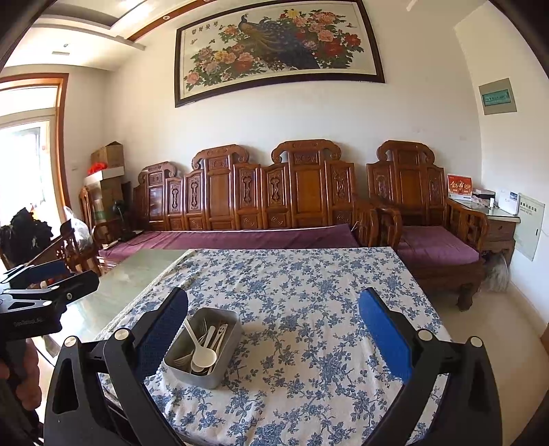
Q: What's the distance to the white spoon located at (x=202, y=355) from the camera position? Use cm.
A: Approximately 38.7 cm
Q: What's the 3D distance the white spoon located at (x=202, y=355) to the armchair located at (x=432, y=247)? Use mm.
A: Approximately 1214 mm
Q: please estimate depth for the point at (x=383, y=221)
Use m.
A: Approximately 1.082 m
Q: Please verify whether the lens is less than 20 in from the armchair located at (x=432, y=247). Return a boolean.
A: False
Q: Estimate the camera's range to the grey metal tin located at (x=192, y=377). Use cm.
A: Approximately 31.5 cm
